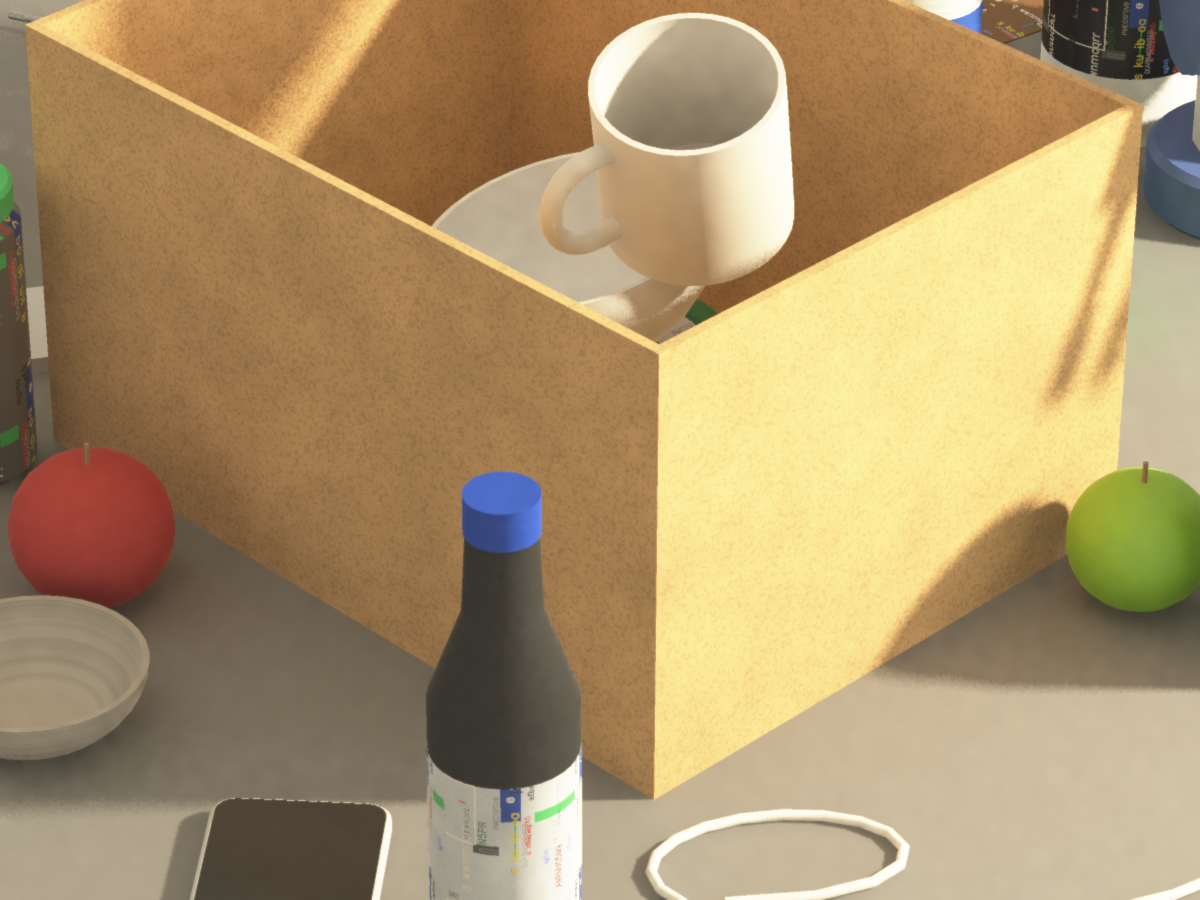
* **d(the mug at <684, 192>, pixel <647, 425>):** 0.17 m
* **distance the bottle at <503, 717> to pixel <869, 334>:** 0.28 m
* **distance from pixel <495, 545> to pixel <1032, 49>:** 0.86 m
